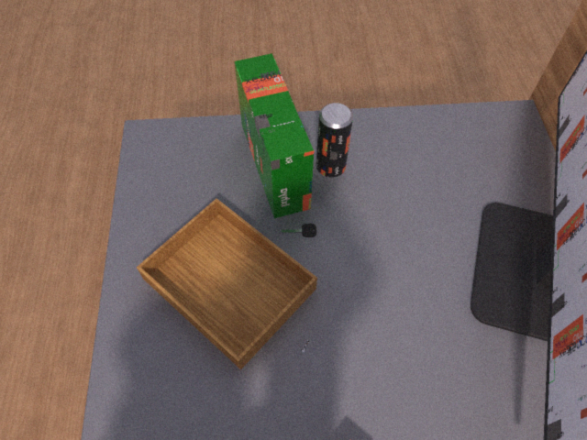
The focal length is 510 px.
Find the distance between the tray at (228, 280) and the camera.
approx. 0.787 m

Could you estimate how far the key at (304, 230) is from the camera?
approx. 0.834 m

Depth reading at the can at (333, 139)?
approx. 0.805 m

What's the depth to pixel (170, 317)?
approx. 0.759 m

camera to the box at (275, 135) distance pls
approx. 0.743 m

